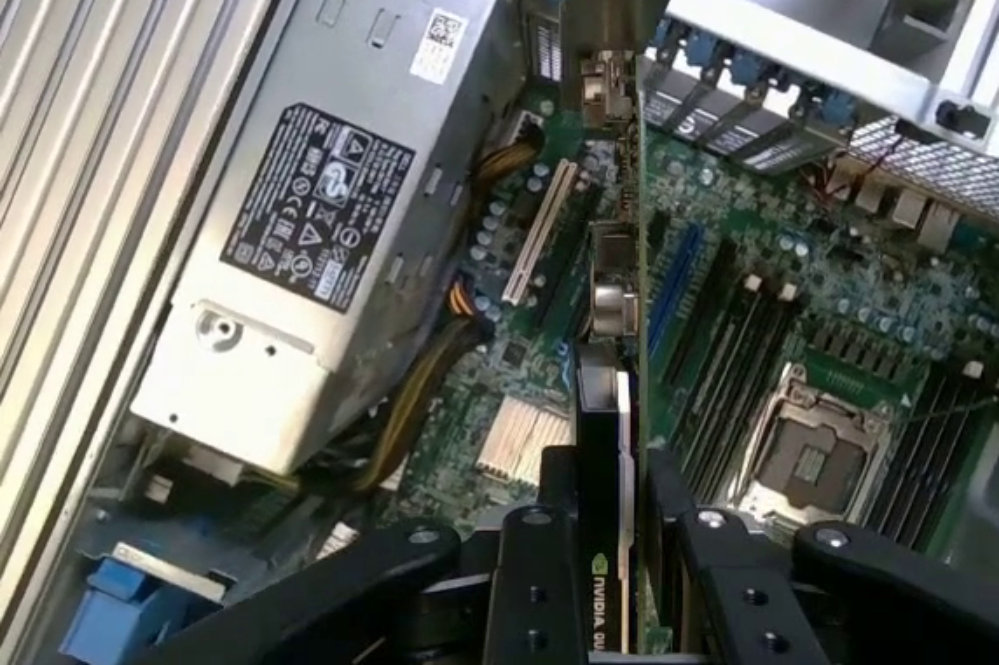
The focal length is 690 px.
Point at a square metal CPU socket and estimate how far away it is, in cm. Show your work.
Pixel: (816, 449)
Opposite edges: (753, 431), (871, 490)
Apparent size = √((871 − 753)² + (490 − 431)²) = 132 px
Physical size ≈ 7.8 cm
Depth = focal length × physical size / apparent size = 690 × 7.8 / 132 = 40.8 cm
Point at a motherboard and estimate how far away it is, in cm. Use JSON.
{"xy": [835, 311], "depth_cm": 39.6}
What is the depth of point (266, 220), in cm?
24.9
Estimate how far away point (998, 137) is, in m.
0.249
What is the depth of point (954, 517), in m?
0.395
